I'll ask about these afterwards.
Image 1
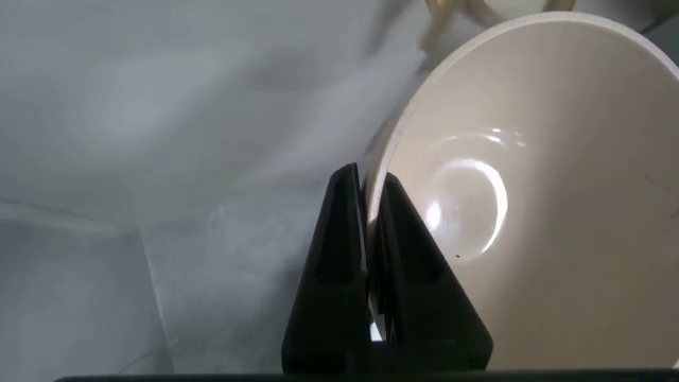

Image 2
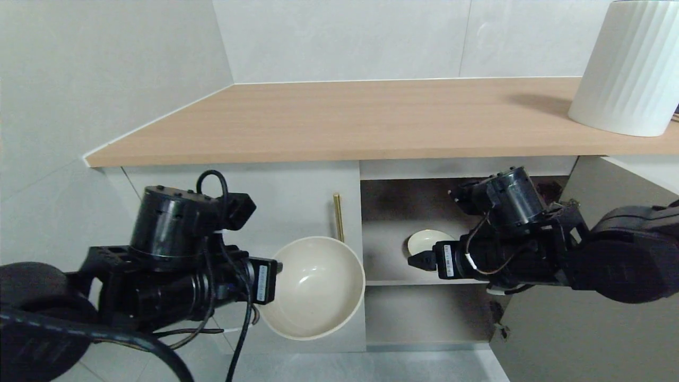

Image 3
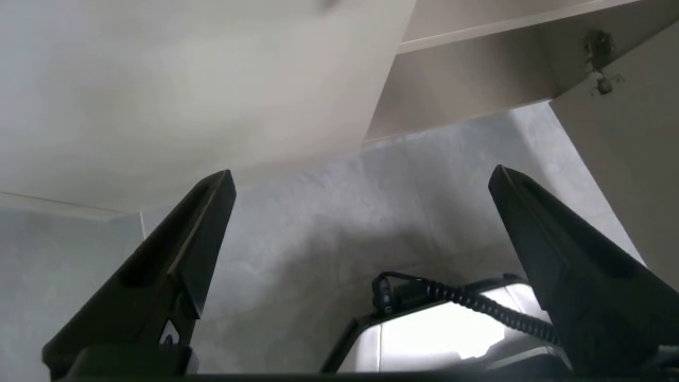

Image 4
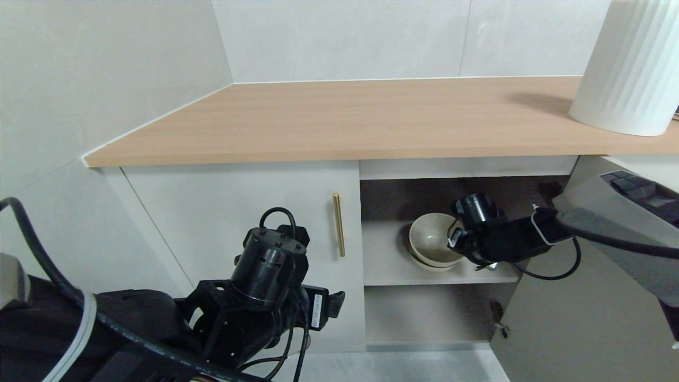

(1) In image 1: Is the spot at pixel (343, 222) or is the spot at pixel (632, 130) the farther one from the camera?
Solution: The spot at pixel (632, 130).
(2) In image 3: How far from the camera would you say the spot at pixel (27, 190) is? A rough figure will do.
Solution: Approx. 35cm.
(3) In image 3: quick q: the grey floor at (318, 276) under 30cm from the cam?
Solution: No.
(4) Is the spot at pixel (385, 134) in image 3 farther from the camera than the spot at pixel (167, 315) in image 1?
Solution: No.
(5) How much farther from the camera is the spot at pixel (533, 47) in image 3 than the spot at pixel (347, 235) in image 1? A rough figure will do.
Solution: 49cm.
